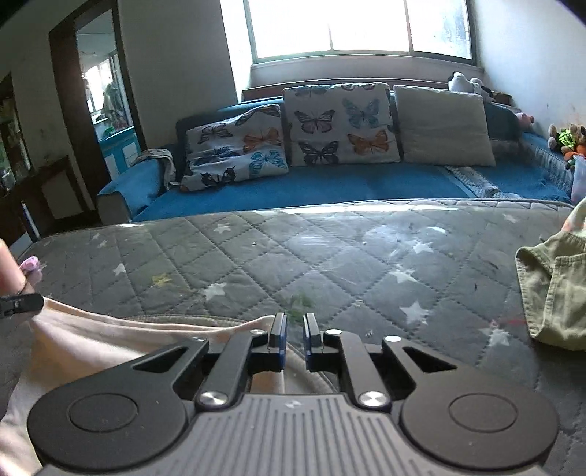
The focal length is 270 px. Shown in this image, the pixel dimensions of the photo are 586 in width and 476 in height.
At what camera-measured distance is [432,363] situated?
0.073m

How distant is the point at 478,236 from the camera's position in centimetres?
26.0

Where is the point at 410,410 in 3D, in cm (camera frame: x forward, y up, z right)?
(4.9, -3.6, 2.6)

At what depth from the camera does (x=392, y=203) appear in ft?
1.109

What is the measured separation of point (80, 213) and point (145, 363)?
293.4 centimetres

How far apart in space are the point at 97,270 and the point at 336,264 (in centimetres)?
32.3

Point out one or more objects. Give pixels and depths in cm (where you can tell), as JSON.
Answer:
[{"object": "pale pink garment", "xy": [84, 341]}, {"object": "grey quilted star-print mattress", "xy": [293, 256], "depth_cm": 27.8}, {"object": "blue sofa", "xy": [330, 182], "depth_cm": 122.2}, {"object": "olive-green garment", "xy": [553, 289]}]

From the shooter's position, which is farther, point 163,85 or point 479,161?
point 163,85

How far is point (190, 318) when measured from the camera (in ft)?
0.742

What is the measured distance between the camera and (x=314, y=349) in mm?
94

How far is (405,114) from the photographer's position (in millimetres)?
1299

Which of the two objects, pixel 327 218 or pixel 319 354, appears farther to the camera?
pixel 327 218

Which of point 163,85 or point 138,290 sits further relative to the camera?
point 163,85

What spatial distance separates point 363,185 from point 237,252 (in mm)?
995

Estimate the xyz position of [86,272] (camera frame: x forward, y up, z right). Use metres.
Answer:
(0.305, -0.030, -0.301)

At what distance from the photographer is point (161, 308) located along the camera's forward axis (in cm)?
23.9

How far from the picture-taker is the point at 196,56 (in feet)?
4.427

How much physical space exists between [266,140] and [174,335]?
1.440 meters
